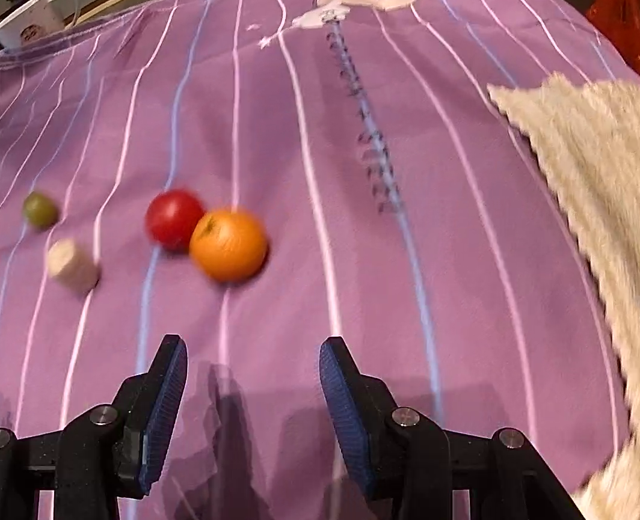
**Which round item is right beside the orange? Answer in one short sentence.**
A round red item is right beside the orange.

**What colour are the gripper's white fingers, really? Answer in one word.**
Black

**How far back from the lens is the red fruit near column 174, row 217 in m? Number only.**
0.165

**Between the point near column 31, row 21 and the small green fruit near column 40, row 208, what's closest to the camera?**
small green fruit

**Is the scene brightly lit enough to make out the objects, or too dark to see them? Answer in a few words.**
Bright enough to see

